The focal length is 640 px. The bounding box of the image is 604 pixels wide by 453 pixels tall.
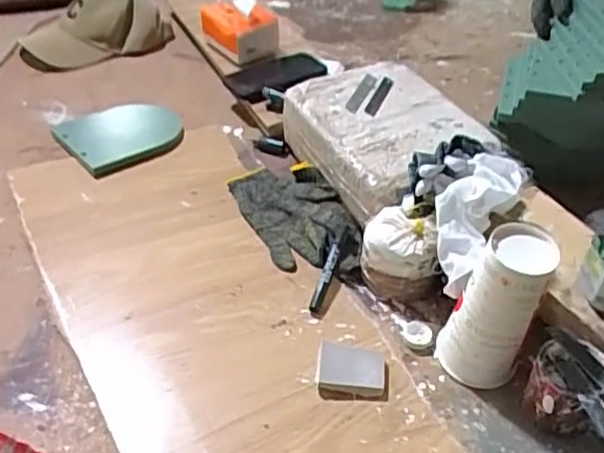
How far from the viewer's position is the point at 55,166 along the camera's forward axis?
0.947 meters

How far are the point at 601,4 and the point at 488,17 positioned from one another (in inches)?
18.80

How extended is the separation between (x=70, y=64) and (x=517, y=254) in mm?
924

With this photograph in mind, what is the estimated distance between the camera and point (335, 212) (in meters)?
0.832

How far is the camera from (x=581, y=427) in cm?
61.0

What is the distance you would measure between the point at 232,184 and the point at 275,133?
0.172 m

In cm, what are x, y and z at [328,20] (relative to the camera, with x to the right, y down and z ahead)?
(5.1, -40.2, 124.2)

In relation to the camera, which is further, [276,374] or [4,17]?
[4,17]

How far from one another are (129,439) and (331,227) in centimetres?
35.2

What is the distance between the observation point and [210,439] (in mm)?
602

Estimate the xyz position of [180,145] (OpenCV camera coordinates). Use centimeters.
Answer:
(-18.3, -12.2, 96.1)

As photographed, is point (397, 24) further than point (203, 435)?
Yes

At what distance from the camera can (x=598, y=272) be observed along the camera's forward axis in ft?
2.027

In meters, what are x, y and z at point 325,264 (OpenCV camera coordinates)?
(0.029, 0.046, 0.767)

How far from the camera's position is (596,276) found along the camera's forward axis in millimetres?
621

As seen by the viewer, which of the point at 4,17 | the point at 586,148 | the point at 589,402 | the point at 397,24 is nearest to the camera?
the point at 589,402

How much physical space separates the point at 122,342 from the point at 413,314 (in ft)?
1.088

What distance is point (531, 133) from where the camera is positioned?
810mm

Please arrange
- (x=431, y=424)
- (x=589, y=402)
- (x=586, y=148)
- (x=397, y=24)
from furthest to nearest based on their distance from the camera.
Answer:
(x=397, y=24)
(x=586, y=148)
(x=431, y=424)
(x=589, y=402)

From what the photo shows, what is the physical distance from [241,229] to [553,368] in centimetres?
42.1

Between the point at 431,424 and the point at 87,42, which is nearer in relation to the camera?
the point at 431,424

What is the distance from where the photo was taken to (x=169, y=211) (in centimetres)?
86.8

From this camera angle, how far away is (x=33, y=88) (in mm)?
1103
